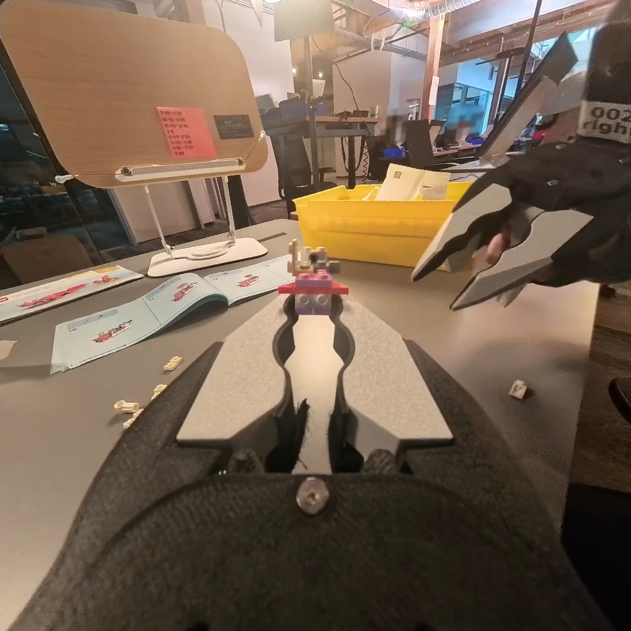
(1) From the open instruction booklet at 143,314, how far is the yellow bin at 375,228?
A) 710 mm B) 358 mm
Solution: B
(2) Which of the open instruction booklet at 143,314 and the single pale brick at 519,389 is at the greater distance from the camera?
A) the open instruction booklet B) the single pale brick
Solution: A
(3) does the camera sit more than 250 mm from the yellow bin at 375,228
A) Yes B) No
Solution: A
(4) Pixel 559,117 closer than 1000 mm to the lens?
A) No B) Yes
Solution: A
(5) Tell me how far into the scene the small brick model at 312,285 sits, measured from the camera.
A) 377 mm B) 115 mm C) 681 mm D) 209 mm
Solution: B
